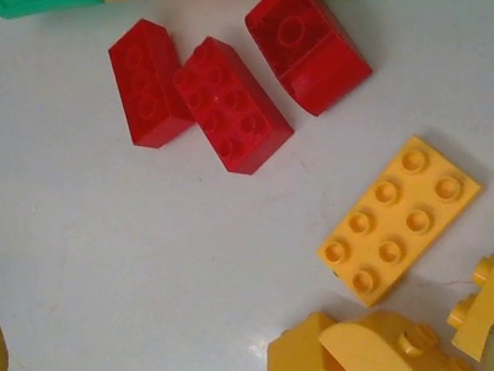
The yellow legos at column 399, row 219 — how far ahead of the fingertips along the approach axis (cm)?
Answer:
It's 8.8cm.
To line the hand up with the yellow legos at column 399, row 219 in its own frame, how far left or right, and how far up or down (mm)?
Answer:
Move the gripper 60mm right and 27mm down.
